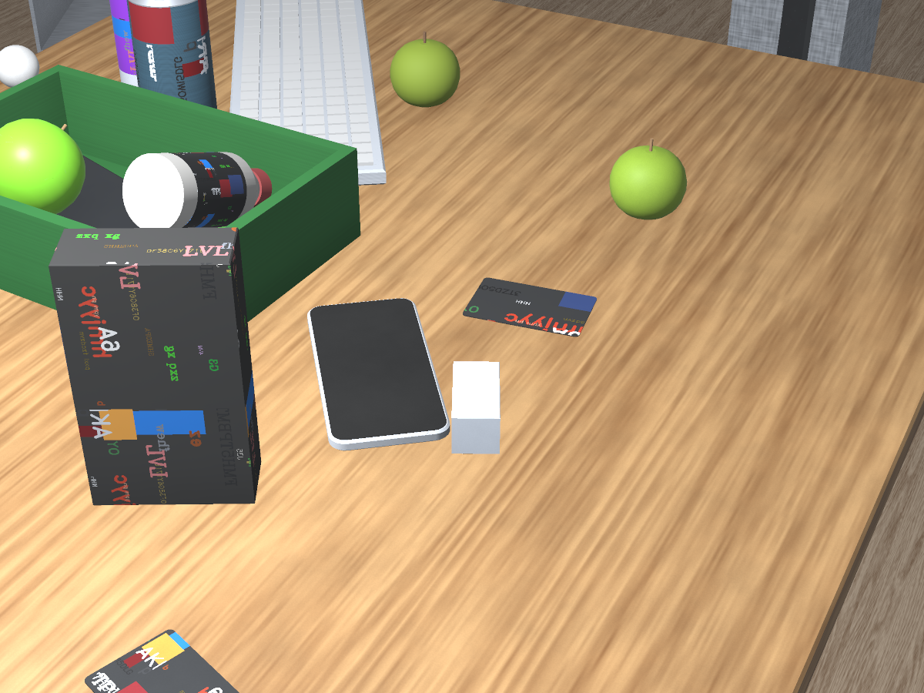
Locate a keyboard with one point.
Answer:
[309,74]

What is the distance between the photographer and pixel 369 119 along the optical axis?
1.257 m

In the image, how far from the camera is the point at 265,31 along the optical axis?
4.632 feet

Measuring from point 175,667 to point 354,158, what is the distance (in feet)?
1.495

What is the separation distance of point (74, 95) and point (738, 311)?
22.62 inches

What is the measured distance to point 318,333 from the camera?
0.991m

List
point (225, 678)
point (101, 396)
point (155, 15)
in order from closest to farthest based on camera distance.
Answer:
point (225, 678)
point (101, 396)
point (155, 15)

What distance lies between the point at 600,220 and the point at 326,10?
470 millimetres

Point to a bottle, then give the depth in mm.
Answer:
[192, 189], 996 mm

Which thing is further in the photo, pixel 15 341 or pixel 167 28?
pixel 167 28

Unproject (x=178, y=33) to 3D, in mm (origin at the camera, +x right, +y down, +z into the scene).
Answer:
(-238, -263, 1210)

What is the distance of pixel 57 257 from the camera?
0.766 meters

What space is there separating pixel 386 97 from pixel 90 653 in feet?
2.304

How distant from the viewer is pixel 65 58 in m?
1.400

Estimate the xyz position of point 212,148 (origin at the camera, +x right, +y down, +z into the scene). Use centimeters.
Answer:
(-19.8, -15.7, 114.2)

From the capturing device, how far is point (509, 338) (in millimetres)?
1002

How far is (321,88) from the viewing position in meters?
1.302

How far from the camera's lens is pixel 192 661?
2.468ft

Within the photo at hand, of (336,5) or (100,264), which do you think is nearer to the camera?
(100,264)
